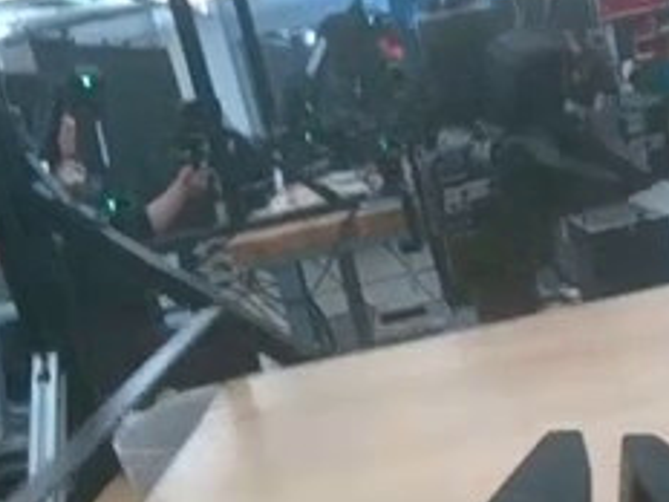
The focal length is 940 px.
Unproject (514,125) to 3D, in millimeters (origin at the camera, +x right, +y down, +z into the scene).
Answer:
(127, -87, 647)

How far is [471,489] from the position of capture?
256 mm

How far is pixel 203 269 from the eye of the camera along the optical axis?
211.4 centimetres

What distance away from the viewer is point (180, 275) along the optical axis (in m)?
0.775

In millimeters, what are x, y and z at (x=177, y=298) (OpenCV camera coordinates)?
(-118, 39, 764)

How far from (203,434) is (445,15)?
39.2 cm

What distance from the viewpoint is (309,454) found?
1.068ft

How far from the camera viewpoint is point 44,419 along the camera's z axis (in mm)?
750

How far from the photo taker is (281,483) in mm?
306

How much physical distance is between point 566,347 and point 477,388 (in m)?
0.044

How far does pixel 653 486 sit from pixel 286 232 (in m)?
1.913

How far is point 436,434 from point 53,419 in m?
0.510

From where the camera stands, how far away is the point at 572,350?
352 millimetres

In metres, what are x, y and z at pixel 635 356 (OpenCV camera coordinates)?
(0.109, 0.038, 0.322)

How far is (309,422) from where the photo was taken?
358 millimetres

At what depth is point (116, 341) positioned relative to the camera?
0.788 meters
